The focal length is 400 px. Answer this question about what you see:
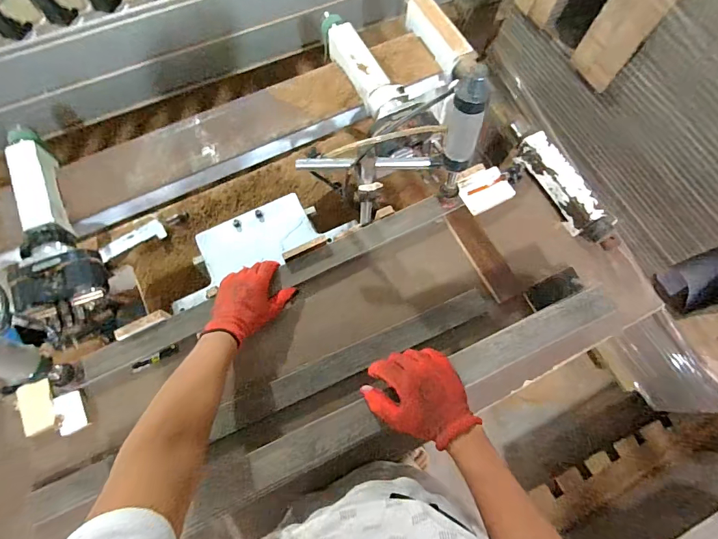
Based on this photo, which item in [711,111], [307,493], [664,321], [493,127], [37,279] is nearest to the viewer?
[307,493]

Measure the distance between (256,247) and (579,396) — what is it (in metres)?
1.302

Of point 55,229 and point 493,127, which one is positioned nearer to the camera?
point 55,229

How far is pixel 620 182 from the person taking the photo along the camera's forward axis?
1099mm

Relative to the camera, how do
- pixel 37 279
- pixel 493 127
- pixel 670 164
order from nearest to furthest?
pixel 37 279, pixel 670 164, pixel 493 127

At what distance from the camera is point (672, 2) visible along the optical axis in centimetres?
79.9

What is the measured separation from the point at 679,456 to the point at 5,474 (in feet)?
5.561

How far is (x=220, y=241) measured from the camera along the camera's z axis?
81.0 cm

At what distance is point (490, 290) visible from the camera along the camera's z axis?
72.1 centimetres

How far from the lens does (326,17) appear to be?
0.915 metres

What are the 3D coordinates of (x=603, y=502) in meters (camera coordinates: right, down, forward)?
(0.732, 0.697, 1.192)

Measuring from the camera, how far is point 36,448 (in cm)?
60.7

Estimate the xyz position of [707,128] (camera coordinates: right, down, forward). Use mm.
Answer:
(759, -306, 867)

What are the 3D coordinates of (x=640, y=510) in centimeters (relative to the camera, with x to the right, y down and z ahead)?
(81.2, 69.4, 115.2)

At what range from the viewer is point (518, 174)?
2.641ft

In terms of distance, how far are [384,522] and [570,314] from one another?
0.396m

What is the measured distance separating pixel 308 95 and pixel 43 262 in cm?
61.8

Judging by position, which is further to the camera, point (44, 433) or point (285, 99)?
point (285, 99)

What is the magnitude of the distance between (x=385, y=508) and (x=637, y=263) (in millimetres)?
1091

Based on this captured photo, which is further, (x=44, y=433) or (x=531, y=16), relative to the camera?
(x=531, y=16)

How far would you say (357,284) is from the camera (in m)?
0.729

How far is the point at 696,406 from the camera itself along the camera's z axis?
1.163 metres

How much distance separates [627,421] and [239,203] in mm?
1463
